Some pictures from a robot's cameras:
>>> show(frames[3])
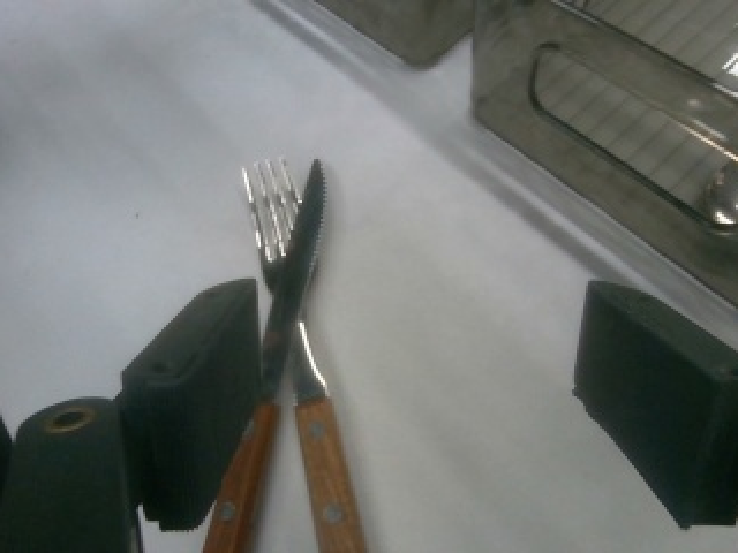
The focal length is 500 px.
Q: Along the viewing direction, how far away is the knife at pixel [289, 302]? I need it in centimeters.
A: 19.5
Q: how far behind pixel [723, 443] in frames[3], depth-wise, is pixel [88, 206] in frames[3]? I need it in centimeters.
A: 17.2
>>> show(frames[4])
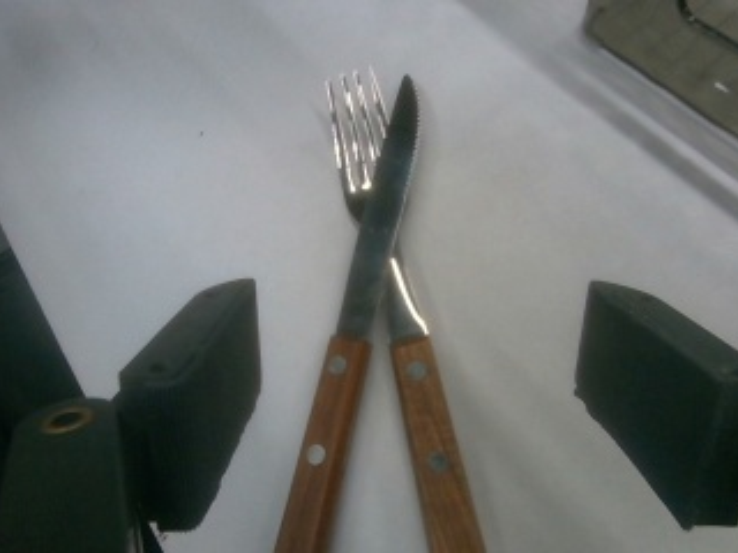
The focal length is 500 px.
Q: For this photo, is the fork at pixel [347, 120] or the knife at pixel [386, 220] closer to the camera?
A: knife
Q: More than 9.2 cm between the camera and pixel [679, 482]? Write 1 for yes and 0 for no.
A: 0
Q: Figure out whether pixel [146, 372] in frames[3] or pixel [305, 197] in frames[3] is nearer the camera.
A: pixel [146, 372] in frames[3]
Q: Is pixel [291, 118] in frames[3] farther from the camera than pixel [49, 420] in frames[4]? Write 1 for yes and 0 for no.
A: 1
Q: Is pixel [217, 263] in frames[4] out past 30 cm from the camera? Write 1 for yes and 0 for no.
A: 0
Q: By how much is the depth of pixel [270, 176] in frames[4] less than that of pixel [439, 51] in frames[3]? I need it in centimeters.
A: 4.3
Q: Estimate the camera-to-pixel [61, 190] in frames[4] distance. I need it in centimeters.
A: 21.1
